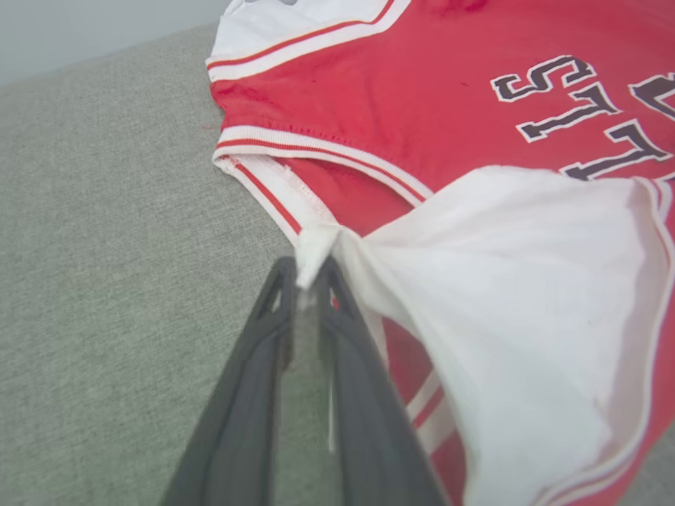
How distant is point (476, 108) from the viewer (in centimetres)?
19.1

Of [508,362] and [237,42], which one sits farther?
[237,42]

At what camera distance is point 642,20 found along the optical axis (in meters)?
0.233

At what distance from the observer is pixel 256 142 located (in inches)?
6.64

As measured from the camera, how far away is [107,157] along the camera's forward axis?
186 millimetres

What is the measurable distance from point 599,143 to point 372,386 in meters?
0.188

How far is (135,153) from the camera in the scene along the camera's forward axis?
18.6 centimetres

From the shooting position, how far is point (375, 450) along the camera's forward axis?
0.189ft

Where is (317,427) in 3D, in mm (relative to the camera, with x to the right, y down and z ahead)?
(-7, 60, 120)

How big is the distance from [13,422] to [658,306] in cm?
24.4

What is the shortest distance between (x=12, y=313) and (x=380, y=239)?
0.162 metres

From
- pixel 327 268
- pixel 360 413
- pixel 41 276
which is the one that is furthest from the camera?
pixel 41 276

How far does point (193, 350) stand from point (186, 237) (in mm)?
53

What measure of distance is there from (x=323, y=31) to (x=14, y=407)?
0.248 meters

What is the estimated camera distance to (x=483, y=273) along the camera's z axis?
0.400 feet

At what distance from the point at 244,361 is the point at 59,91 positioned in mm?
283

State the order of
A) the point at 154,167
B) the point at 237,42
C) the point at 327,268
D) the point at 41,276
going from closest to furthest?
the point at 327,268 → the point at 41,276 → the point at 154,167 → the point at 237,42

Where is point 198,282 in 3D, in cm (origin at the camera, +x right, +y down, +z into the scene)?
(-5.9, 1.2, 14.5)

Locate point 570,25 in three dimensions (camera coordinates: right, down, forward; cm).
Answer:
(16.2, -15.8, 23.3)

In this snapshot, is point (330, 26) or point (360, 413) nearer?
point (360, 413)

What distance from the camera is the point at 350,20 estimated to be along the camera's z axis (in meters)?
0.224

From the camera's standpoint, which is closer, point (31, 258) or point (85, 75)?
point (31, 258)

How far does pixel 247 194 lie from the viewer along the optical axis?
16.8 cm
